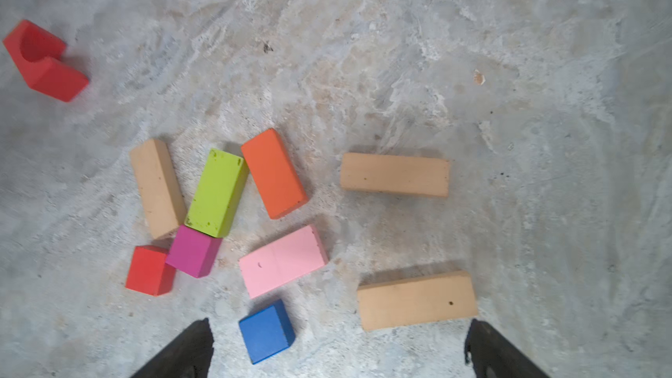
1. Is the fingertip distance to the blue cube seen at 268,335 shorter than 6cm? (Y/N)
N
2. Is the plain tan wooden bar seen at 370,172 on the gripper's line, within 1.2cm? (Y/N)
N
3. How far do the arm's fingertips sit from the magenta cube seen at 192,253? Measure in centimeters. Just the number.
15.1
4. The red cube seen at 151,274 is on the left or the right of the end effector?
left
5. Camera distance of the plain tan wooden bar seen at 370,172? Measure in centimeters. Just the number.
19.0
6. Along the line the hand is pointing, how far ahead of the fingertips does the red cube seen at 151,274 lie? Measure in centimeters. Just the number.
9.3
